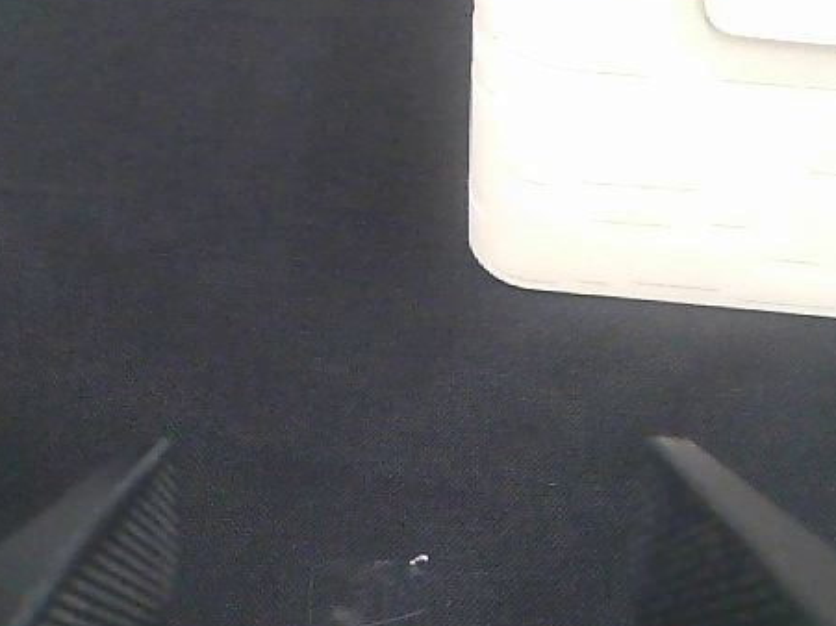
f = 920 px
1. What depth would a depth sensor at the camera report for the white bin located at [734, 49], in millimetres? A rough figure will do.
311 mm
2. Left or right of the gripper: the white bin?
right
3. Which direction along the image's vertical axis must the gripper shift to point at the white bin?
up
